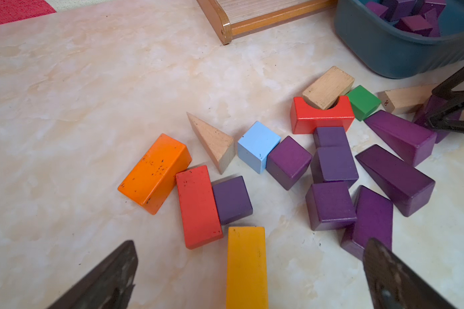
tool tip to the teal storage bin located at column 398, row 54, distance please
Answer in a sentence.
Right now, the teal storage bin located at column 398, row 54 is 261 millimeters from the gripper tips.
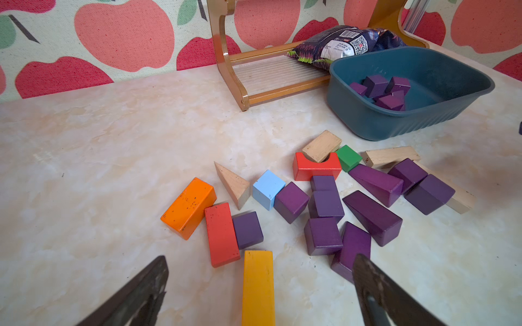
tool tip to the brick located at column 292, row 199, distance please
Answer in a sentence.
Right now, the brick located at column 292, row 199 is 123 millimeters from the gripper tips.
